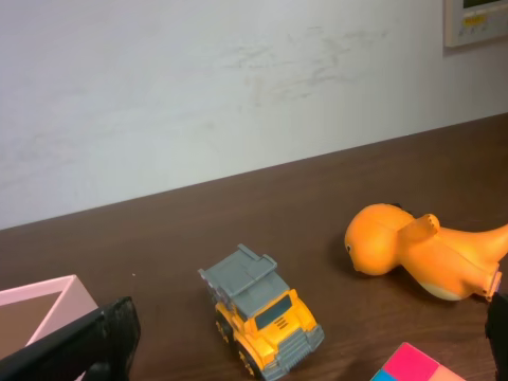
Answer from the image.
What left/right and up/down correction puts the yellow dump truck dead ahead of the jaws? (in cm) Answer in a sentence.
Correction is 2.9 centimetres left and 12.6 centimetres down.
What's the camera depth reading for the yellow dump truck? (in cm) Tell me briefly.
Close to 25.6 centimetres.
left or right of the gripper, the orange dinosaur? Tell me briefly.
Right, judging by the image.
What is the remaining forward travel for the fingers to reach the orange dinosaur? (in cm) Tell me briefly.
The orange dinosaur: 15.1 centimetres.
